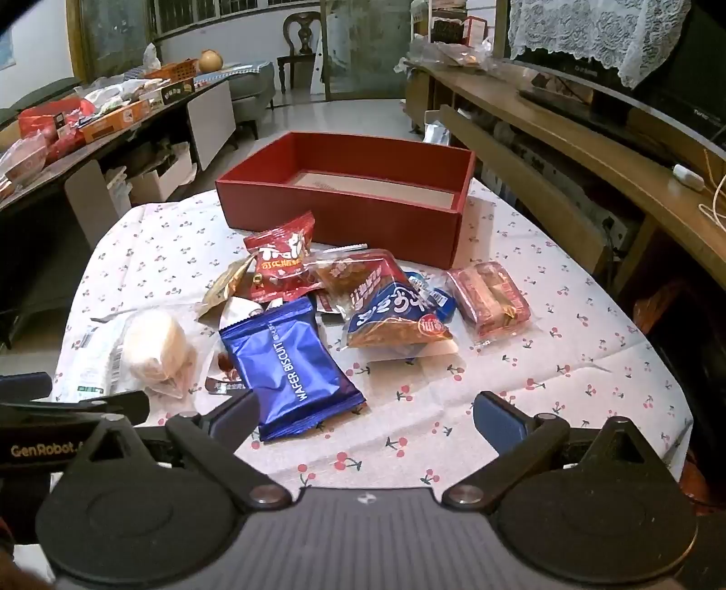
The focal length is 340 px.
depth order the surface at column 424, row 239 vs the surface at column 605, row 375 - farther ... surface at column 424, row 239
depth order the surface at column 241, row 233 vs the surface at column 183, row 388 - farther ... surface at column 241, row 233
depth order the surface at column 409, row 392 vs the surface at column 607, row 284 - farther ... surface at column 607, row 284
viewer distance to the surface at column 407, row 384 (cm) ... 24.8
